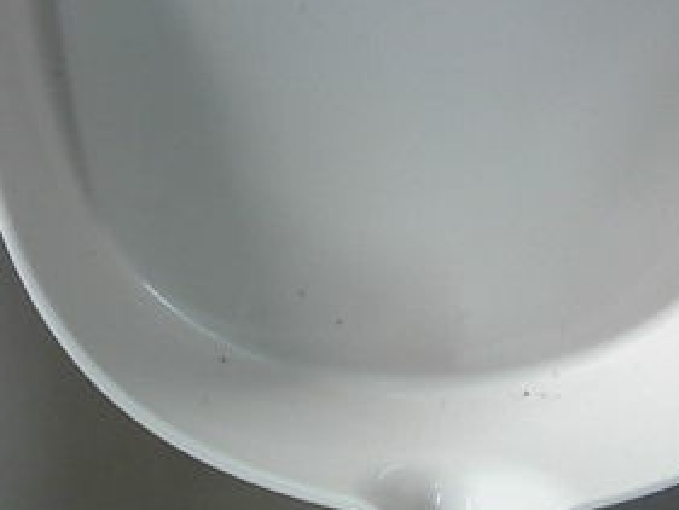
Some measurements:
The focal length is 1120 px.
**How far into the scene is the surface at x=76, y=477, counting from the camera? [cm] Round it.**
Around 29 centimeters.

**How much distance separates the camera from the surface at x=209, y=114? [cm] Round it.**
Close to 28 centimeters.

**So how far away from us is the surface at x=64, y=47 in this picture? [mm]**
Estimated at 268 millimeters.

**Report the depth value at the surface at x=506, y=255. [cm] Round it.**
Maybe 29 centimeters.

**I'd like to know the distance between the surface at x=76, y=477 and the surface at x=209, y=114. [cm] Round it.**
Straight line: 10 centimeters.

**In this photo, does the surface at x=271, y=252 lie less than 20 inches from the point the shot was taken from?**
yes

